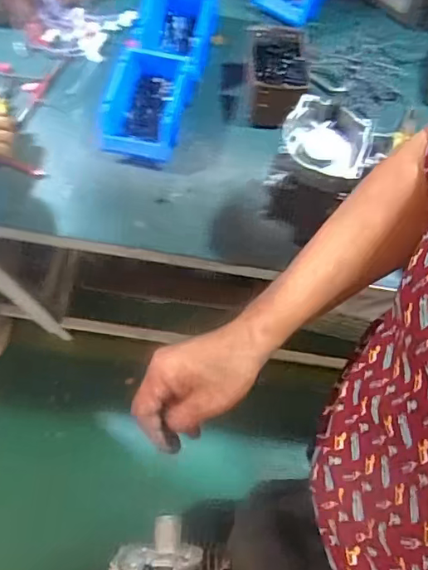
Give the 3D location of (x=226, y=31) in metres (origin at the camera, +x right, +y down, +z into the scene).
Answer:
(0.029, -0.496, 1.061)

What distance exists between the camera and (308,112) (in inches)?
28.86

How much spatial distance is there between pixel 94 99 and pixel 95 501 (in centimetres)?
113.8

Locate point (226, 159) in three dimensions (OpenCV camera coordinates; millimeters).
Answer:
(26, -221, 950)

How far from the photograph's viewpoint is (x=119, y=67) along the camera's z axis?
0.954 m

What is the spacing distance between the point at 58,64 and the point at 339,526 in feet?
3.117

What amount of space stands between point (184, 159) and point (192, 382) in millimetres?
575

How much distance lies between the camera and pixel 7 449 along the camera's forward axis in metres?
1.569

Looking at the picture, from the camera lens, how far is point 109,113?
92.1 cm

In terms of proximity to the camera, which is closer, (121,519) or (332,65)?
(332,65)

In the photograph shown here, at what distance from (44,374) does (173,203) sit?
84.7 centimetres

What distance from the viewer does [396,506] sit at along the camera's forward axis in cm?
31.6

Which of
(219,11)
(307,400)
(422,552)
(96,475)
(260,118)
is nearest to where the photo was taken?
(422,552)

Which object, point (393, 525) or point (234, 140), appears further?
point (234, 140)

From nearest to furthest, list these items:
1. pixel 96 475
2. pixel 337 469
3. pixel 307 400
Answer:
pixel 337 469 < pixel 307 400 < pixel 96 475

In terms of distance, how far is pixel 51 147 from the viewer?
0.975 meters

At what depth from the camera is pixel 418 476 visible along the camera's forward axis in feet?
0.946

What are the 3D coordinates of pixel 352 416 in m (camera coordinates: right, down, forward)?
(0.107, 0.102, 0.396)

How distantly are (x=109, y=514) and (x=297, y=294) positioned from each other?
4.388 feet

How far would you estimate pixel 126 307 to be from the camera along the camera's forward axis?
140.7cm

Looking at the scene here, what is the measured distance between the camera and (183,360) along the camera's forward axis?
45.7 cm

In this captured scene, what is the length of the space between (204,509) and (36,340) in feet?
2.178

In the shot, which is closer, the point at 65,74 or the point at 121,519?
the point at 65,74
